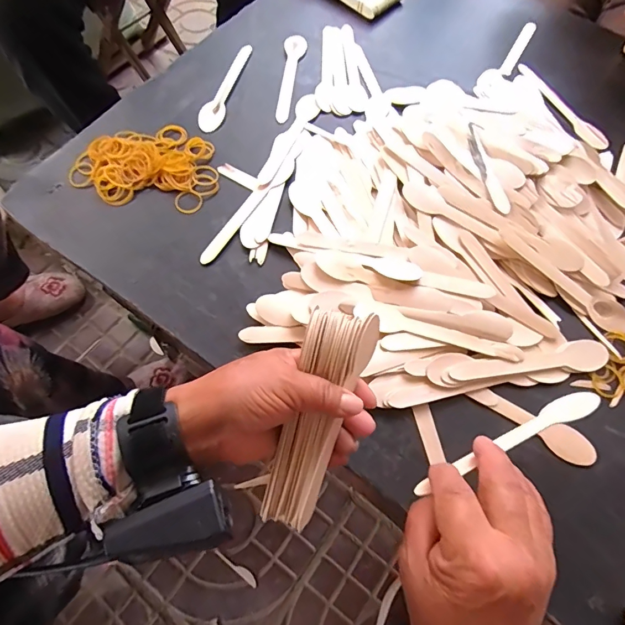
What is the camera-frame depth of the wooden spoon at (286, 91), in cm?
52.7
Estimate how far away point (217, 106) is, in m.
0.513
